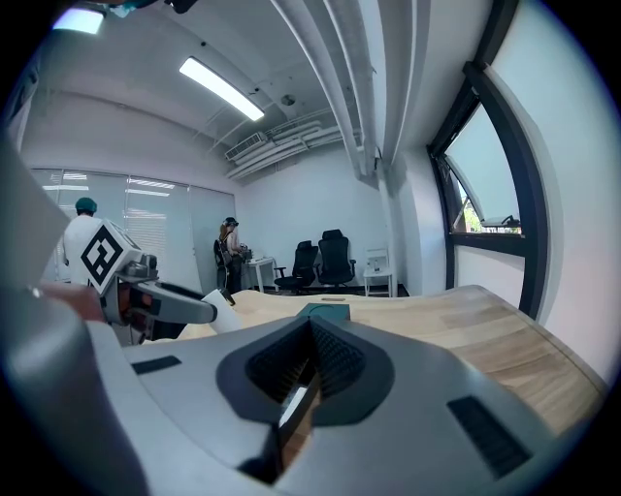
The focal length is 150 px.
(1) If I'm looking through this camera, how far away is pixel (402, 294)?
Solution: 2.01m.
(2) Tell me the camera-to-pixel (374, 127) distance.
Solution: 1.07m.
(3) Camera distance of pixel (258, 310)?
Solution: 0.64m.
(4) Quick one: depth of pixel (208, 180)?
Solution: 2.52m.
